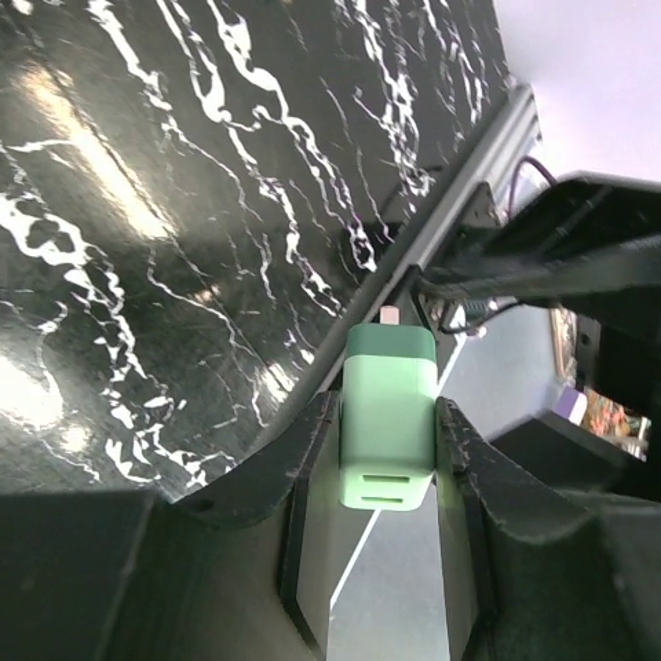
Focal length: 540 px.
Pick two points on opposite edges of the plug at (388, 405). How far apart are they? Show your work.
Actual size ≈ 5.3 cm
Edges: (385, 510), (391, 327)
Size in pixels = √((391 - 385)² + (510 - 327)²) = 183 px
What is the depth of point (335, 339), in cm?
42.8
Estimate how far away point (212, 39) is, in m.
0.312
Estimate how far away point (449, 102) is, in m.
0.550
